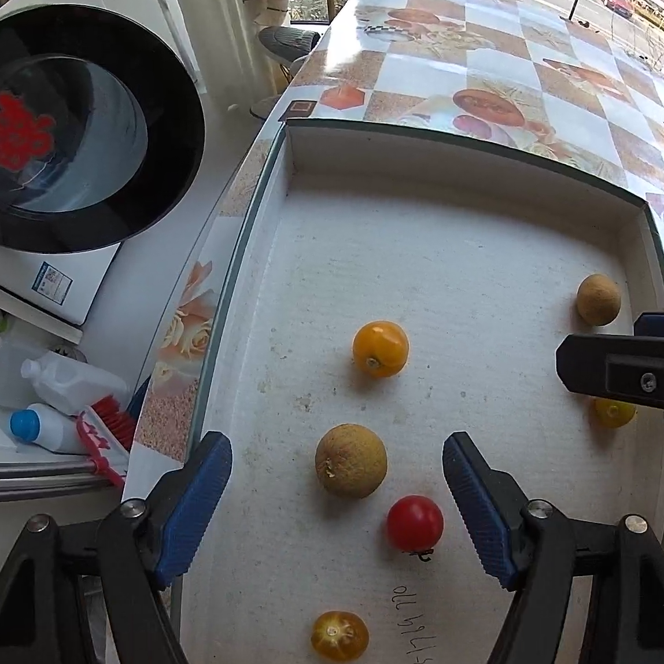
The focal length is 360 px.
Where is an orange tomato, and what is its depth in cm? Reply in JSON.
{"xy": [380, 349], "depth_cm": 12.9}
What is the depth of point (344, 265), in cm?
15.9
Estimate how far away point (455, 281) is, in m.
0.15
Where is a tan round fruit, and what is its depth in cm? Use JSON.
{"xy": [350, 461], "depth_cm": 11.7}
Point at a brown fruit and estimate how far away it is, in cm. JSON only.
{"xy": [597, 308], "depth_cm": 13.4}
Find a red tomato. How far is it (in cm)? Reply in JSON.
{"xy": [414, 522], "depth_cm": 11.2}
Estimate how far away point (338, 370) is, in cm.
14.6
